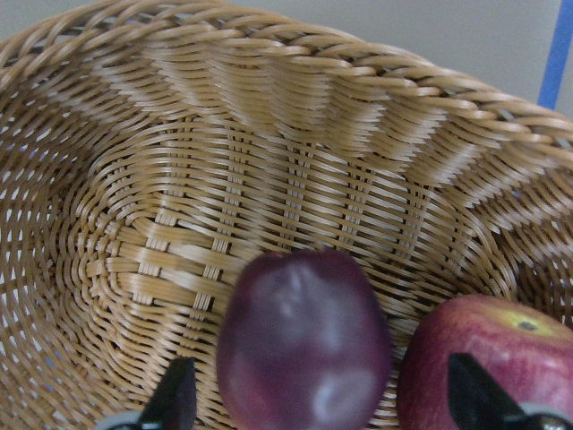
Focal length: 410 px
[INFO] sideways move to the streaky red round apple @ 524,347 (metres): 0.078 right
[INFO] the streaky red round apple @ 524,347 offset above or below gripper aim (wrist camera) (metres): 0.008 up
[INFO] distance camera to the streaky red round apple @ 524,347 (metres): 0.158
